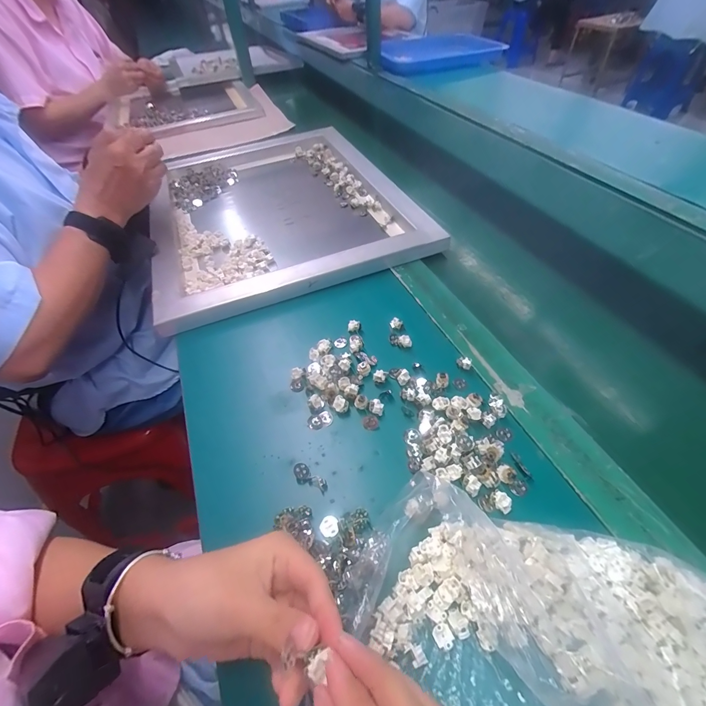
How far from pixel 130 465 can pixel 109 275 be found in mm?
388

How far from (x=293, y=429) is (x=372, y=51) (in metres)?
1.448

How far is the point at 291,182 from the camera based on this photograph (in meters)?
0.729

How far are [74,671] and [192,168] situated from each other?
798 mm

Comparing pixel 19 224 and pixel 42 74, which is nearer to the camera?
pixel 19 224

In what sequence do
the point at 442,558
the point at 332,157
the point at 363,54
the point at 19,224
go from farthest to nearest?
1. the point at 363,54
2. the point at 332,157
3. the point at 19,224
4. the point at 442,558

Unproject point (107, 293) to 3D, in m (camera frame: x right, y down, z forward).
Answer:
(-0.360, -0.087, 0.518)

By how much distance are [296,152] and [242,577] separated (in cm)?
83.5

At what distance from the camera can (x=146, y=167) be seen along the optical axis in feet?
1.549

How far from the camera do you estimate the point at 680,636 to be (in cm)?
22.8

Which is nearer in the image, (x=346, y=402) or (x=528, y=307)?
(x=346, y=402)

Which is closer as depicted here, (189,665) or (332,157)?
(189,665)

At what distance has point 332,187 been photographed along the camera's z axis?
677 mm

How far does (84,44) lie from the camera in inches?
46.51

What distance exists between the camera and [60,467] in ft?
2.100

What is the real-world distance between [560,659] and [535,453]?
0.487 feet

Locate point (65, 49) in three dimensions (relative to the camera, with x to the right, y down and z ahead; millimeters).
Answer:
(-893, -944, 1101)

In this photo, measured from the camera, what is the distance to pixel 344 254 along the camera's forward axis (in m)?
0.499

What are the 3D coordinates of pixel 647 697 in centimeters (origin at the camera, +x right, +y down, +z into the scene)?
(17.9, 20.9, 21.5)

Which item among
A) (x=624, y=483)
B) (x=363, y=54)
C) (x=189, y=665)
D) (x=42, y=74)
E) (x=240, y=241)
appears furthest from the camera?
(x=363, y=54)

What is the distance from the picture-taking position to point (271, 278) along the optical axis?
47.9 cm

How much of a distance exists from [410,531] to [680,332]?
1.693 ft

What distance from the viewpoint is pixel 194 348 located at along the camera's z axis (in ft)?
1.459
